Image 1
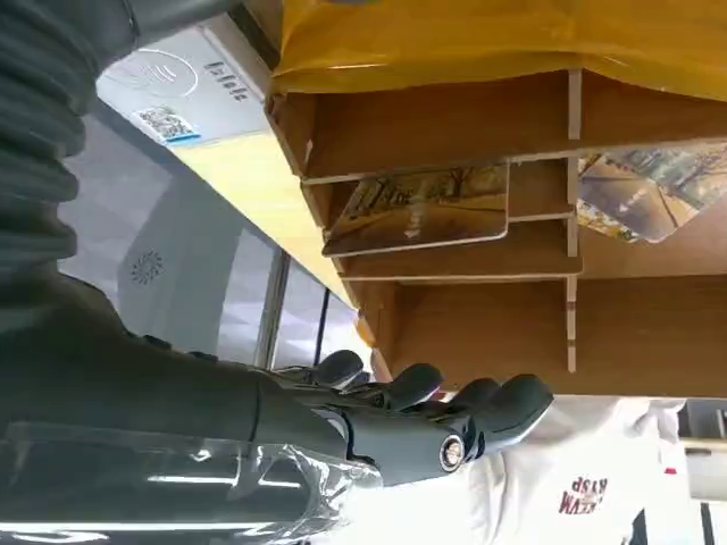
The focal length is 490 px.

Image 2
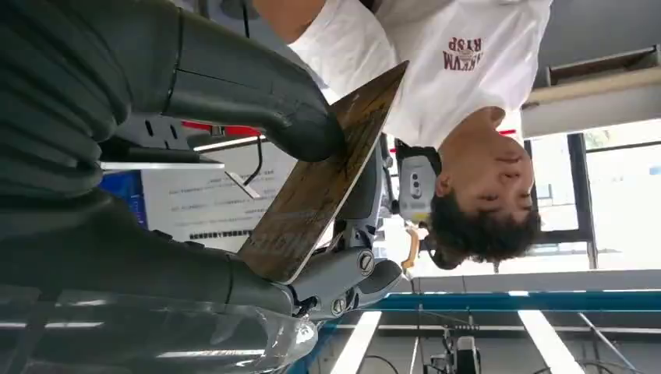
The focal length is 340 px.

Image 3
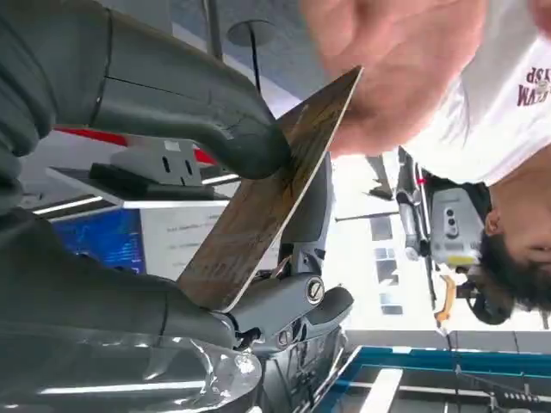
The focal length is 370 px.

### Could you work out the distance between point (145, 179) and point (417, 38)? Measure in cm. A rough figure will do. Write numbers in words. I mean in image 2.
six hundred ninety-nine centimetres

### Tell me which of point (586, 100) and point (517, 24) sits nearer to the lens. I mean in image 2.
point (517, 24)

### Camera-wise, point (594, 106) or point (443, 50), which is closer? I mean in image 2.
point (443, 50)

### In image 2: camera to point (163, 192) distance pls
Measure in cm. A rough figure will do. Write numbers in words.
six hundred forty-two centimetres

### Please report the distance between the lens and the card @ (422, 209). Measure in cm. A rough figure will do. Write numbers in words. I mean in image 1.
fifteen centimetres

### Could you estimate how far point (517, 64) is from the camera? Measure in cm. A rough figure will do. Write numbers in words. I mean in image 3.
fifty-nine centimetres

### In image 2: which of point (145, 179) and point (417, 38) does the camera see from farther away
point (145, 179)

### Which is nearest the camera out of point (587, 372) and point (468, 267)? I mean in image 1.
point (468, 267)

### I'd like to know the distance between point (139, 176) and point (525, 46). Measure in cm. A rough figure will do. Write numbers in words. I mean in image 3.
ninety-one centimetres

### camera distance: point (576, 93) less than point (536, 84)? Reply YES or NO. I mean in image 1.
YES

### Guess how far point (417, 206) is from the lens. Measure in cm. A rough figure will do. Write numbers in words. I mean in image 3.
one hundred ninety-six centimetres

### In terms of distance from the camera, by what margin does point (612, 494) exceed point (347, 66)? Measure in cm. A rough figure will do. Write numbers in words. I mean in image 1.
fifty-seven centimetres

